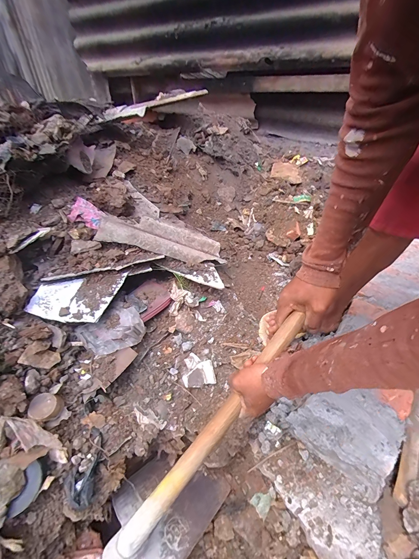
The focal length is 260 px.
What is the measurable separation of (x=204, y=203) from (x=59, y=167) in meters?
0.489

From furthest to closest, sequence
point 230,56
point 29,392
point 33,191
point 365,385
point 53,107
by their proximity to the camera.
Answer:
1. point 230,56
2. point 53,107
3. point 33,191
4. point 29,392
5. point 365,385

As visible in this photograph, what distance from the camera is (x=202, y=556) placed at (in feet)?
1.845

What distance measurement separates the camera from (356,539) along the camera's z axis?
0.489 meters

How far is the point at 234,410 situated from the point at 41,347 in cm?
36.9

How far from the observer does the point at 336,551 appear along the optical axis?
1.617ft

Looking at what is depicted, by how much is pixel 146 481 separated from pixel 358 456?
43.5cm

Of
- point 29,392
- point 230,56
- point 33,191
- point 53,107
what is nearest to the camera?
point 29,392

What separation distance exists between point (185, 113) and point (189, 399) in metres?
1.233

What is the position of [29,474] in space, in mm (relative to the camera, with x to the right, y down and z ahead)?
(-287, 309, 415)

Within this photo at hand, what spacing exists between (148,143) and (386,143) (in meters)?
0.921

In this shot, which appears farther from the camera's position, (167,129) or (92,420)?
(167,129)

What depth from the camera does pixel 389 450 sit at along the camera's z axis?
1.503 ft

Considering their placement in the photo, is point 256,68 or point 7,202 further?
point 256,68

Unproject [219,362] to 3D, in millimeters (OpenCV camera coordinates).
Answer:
(22, 193, 606)

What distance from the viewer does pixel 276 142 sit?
7.686ft

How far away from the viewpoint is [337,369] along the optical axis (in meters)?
0.285

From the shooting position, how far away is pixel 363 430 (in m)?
0.485

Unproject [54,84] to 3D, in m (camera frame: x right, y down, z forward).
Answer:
(-1.237, -1.553, 2.082)

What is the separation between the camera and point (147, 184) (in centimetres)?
84.0

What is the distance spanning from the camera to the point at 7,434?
0.431 meters

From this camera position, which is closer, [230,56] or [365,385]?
[365,385]

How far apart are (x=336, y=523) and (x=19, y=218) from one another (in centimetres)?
91.1
